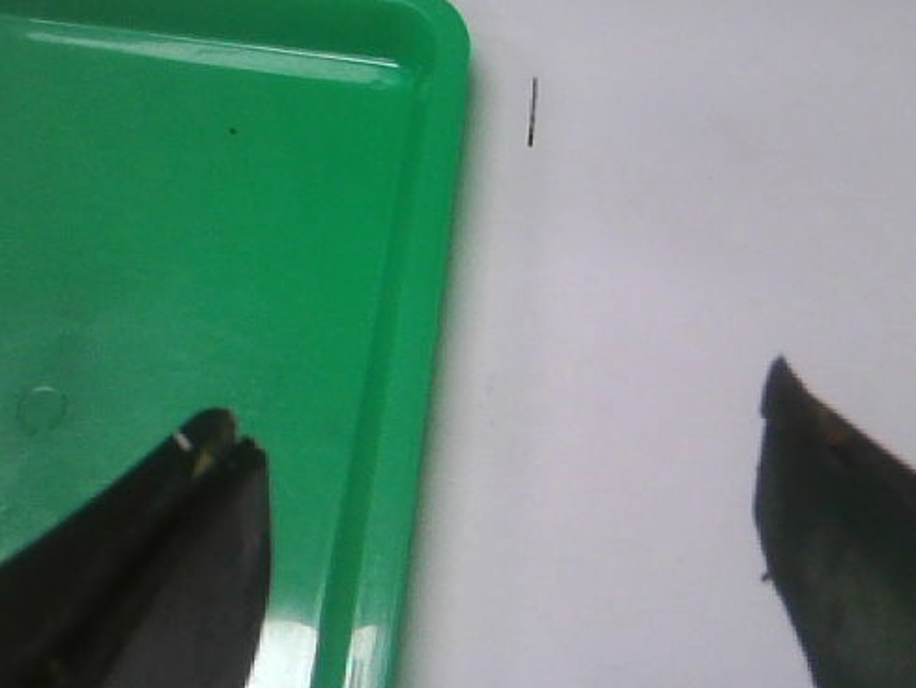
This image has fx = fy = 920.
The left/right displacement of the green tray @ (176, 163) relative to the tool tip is 0.130 m left.
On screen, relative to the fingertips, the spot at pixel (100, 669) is lower.
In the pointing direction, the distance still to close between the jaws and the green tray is 0.257 m.
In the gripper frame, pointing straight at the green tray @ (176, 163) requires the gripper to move down.
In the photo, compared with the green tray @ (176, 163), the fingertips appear lower.
